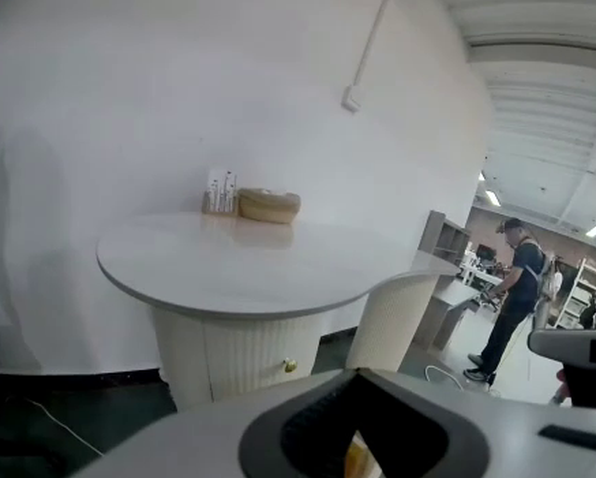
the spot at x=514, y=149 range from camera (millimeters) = 1796
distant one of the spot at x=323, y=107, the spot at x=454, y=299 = spot at x=454, y=299
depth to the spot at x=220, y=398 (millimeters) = 296
